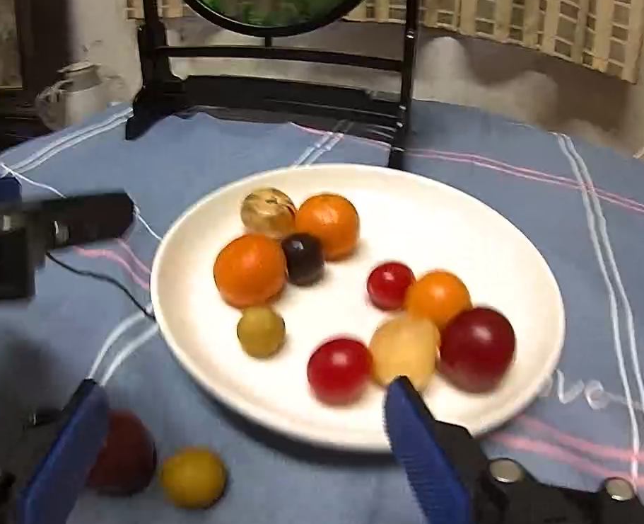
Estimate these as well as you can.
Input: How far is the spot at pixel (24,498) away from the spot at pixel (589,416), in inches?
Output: My estimate is 10.1 inches.
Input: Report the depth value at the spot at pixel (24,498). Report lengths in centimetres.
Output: It's roughly 5.6 centimetres from the lens.
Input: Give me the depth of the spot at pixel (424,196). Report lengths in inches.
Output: 13.7 inches from the camera.
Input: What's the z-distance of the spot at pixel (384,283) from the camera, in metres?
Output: That's 0.256 metres.
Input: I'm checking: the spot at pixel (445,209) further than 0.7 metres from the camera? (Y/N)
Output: N
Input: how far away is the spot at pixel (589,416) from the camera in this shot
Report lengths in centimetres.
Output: 20.3 centimetres.
